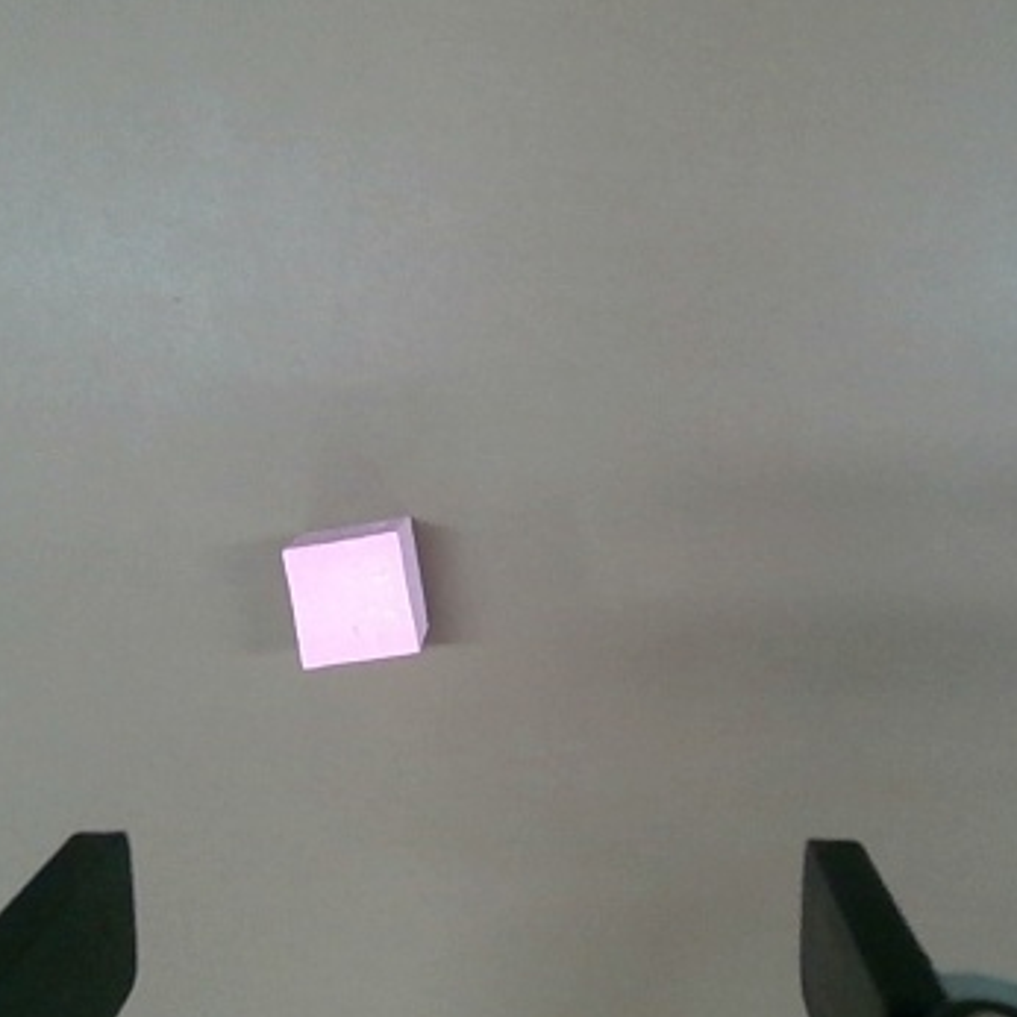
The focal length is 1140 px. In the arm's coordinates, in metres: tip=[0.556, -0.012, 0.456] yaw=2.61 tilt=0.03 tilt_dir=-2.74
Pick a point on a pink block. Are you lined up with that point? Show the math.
Pink block: pixel (357, 586)
Where the gripper would land: (508, 531)
Error right in the image ≈ -0.075 m
Error up in the image ≈ -0.019 m
Image right, in the arm's axes = (cos(yaw), sin(yaw)) = (cos(2.61), sin(2.61)) = (-0.862, 0.507)
Image up, in the arm's axes = (-sin(yaw), cos(yaw)) = (-0.507, -0.862)
Move = error right * image right + error up * image up = -0.075 * (-0.862, 0.507) + (-0.019) * (-0.507, -0.862) = (0.074, -0.022) m
New position = tip + move = (0.556, -0.012) + (0.074, -0.022) = (0.630, -0.034) m
Distance to move = sqrt(0.074^2 + (-0.022)^2) = 0.077 m
Lined up (within 0.02 m)? 0.077 >= 0.02, so no
